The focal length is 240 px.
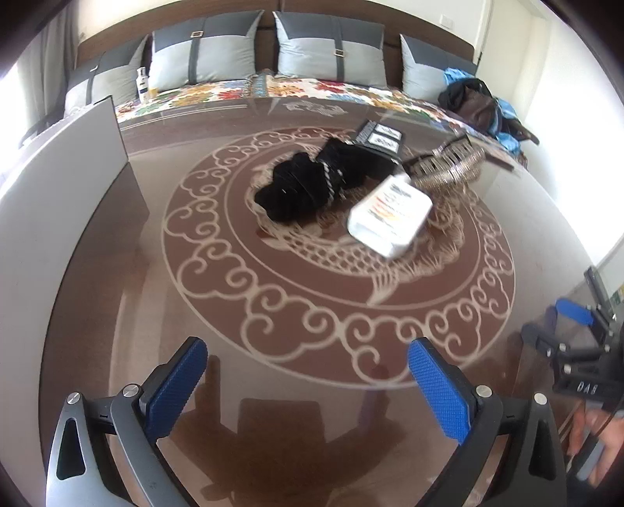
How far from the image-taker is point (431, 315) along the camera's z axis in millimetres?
146

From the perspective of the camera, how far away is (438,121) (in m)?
0.73

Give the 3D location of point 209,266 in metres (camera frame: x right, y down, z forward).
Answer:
(-0.064, -0.003, 0.153)

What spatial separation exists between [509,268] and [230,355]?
0.27 meters

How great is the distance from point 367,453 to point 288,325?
3.37 inches

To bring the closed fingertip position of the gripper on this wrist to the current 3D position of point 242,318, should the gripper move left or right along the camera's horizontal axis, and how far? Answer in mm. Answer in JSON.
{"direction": "left", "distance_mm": 36}

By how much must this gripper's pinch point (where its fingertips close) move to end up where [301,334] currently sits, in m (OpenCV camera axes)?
(-0.002, 0.001, 0.002)

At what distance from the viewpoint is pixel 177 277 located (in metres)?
0.14

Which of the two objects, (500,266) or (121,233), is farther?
(500,266)

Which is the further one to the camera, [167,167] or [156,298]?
[167,167]

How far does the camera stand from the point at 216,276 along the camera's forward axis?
14.9cm

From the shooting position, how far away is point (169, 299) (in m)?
0.14

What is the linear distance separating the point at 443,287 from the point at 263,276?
5.20 inches

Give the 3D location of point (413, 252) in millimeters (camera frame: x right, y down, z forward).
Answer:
(87, -15, 178)

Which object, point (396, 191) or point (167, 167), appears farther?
point (167, 167)

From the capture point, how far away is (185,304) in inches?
5.31

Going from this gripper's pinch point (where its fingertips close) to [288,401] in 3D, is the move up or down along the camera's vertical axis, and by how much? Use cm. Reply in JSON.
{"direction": "down", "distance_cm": 3.2}

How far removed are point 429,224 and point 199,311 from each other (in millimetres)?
204

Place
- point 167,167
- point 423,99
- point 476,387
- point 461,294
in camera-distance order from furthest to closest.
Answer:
point 423,99
point 167,167
point 461,294
point 476,387

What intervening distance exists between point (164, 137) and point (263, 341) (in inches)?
13.10

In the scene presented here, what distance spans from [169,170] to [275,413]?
0.25 meters

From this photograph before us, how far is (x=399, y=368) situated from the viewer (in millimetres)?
124

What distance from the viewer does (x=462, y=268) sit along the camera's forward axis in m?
0.17

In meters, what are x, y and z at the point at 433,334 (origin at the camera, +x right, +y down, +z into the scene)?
(0.084, 0.042, 0.138)

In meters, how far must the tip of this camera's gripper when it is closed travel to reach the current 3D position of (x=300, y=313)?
0.01

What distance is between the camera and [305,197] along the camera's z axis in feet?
0.53

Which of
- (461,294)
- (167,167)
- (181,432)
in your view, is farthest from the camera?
(167,167)
